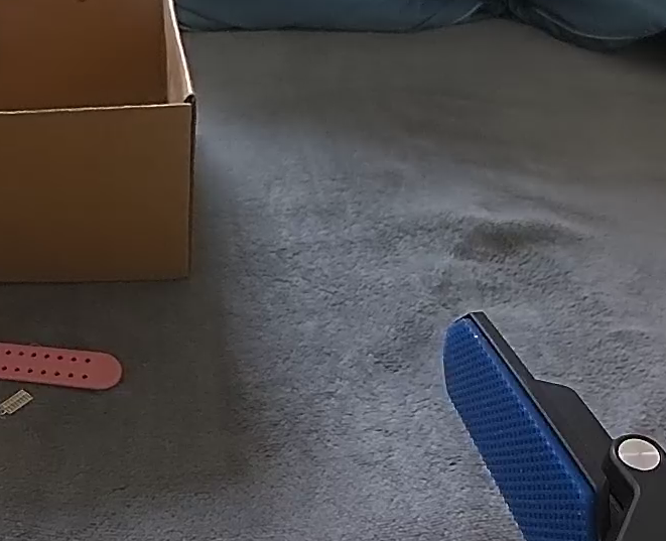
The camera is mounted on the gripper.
In this photo, of the point at [91, 507] and the point at [613, 265], the one closer to the camera is the point at [91, 507].
The distance separating the point at [91, 507] and the point at [267, 259] is roughly 0.179 m.
The point at [60, 365] has a depth from the camera of 0.270 m.
The point at [395, 375] sits 0.293 m from the camera.
The distance between the lens and the point at [431, 425] is 0.266 m.
